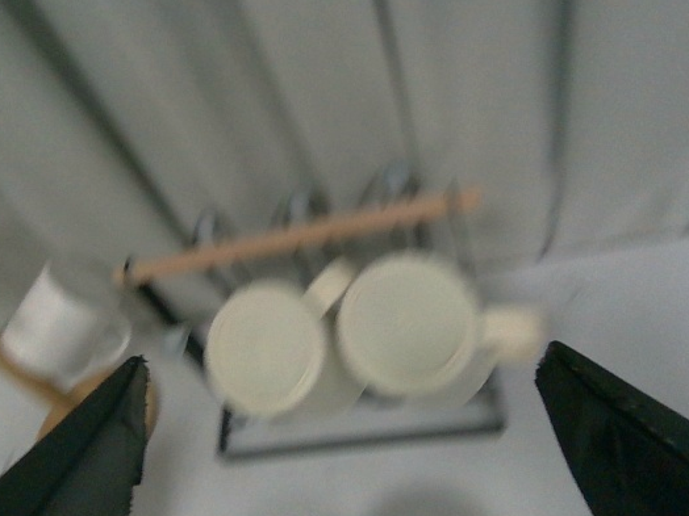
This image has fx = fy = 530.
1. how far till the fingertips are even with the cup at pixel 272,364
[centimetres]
12.3
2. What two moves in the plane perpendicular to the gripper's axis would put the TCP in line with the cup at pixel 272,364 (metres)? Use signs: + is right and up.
(-0.011, -0.116)
